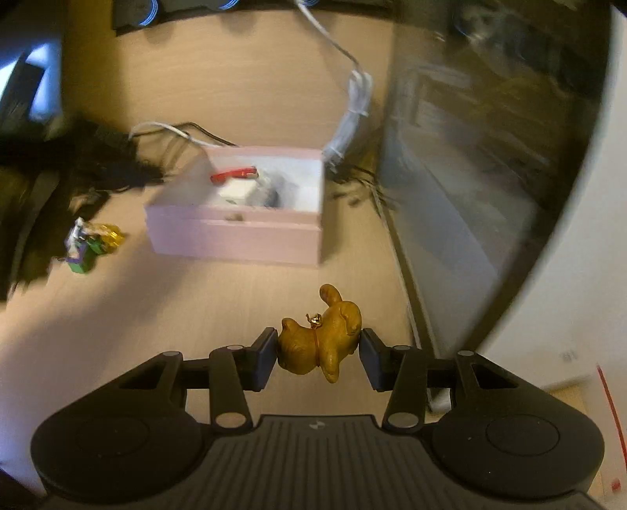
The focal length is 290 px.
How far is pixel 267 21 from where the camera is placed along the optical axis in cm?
33.6

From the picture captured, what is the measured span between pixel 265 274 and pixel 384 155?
0.230m

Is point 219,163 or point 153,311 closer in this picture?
point 153,311

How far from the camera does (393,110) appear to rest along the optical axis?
338mm

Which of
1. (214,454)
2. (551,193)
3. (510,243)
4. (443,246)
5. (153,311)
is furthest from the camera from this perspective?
(153,311)

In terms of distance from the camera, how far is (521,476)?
0.033 m

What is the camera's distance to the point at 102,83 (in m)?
0.375

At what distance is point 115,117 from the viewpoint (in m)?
0.429

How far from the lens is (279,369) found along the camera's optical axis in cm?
23.4

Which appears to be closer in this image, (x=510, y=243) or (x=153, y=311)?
(x=510, y=243)

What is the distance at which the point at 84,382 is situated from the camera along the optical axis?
0.193 m

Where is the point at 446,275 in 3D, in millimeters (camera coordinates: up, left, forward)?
(-5, -93, 192)

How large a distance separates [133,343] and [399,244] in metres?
0.289

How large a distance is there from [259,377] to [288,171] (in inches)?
15.56

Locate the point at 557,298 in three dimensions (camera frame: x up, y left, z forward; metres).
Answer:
(-0.015, -0.118, 0.106)

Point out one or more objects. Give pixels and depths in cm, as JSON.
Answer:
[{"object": "golden-brown dog figurine", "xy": [323, 337], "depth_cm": 12.4}, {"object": "pink box", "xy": [235, 235], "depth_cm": 30.0}]

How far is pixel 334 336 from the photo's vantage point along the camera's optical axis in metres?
0.123

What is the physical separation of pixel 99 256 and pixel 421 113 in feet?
1.364
